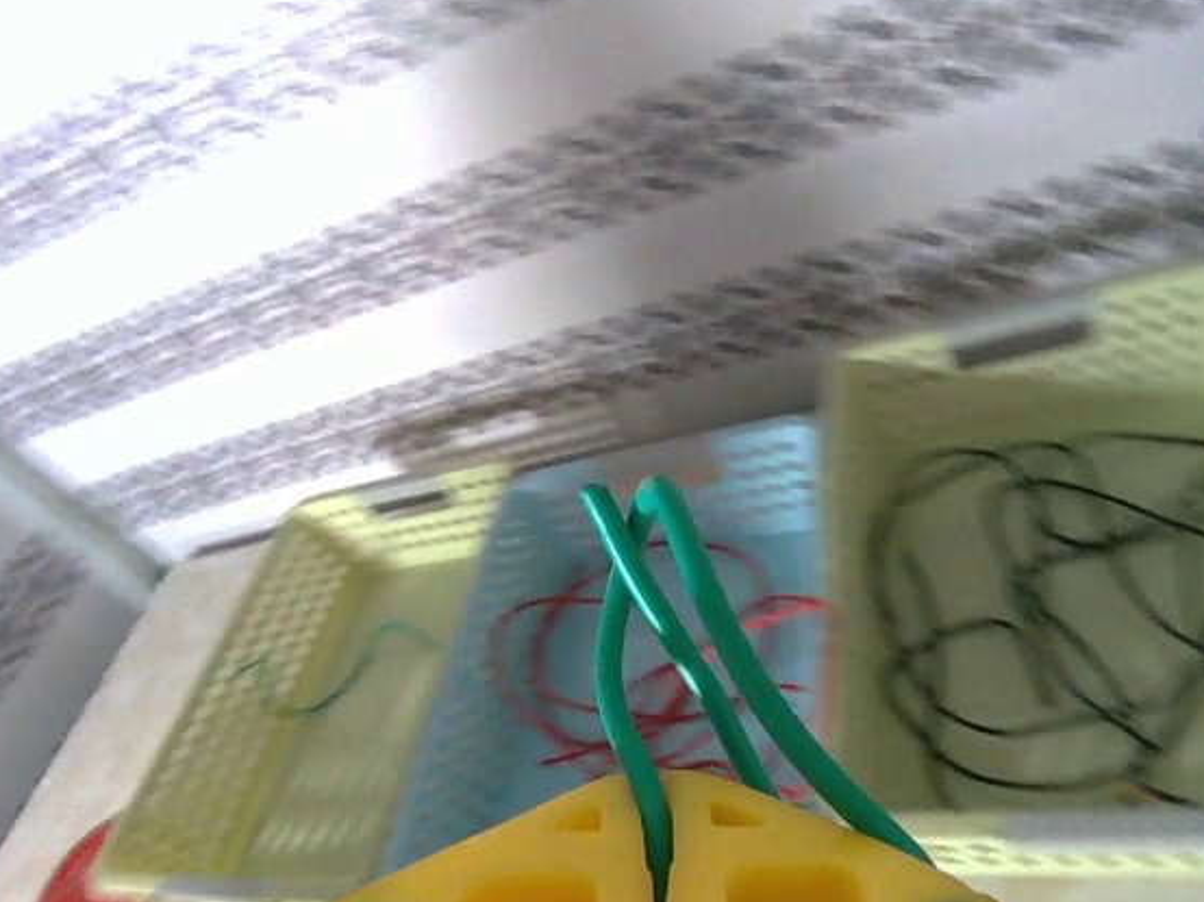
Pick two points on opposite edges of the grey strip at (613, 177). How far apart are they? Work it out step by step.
Real size ≈ 6.2 cm
Edge pixels: (593, 120), (627, 217)
Apparent size = √((627 − 593)² + (217 − 120)²) = 103 px
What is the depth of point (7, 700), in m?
0.771
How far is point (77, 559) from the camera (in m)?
0.853
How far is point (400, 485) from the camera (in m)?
0.623
